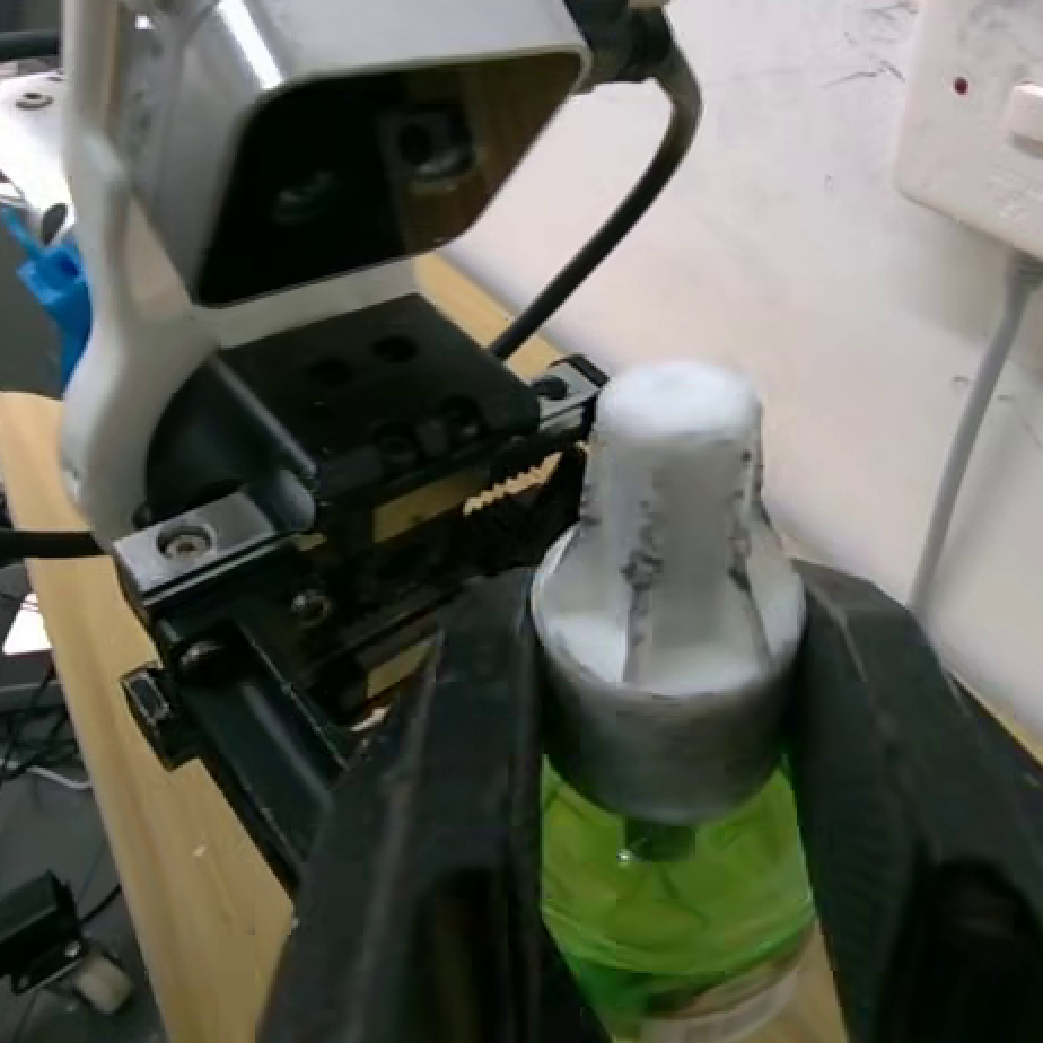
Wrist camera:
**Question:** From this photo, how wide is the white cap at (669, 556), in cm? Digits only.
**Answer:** 2.5

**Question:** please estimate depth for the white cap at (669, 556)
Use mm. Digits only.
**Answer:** 74

